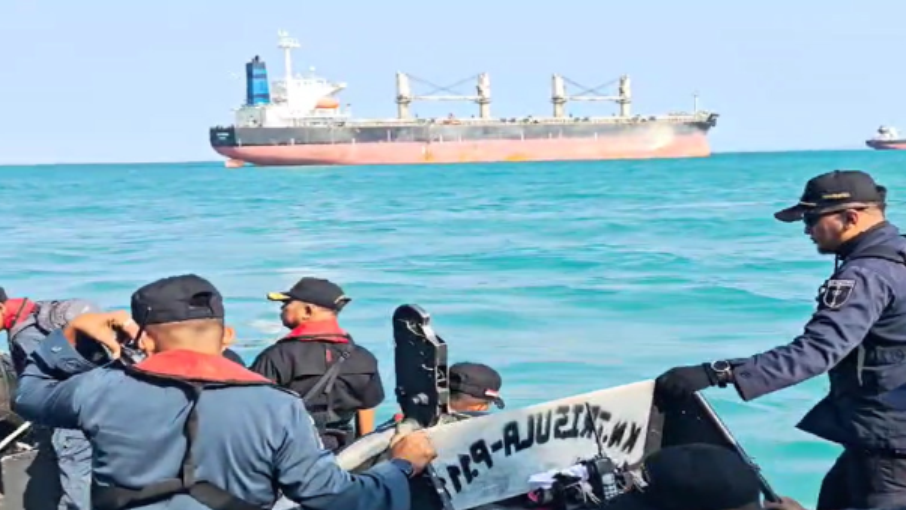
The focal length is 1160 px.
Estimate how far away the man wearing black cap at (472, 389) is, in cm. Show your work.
Edges: (448, 386), (501, 386)
Actual size ≈ 22.1 cm
Size in the image = 501 - 448 = 53 px
Depth = focal length · actual size / size in the image = 1160 · 22.1 / 53 = 483.7 cm
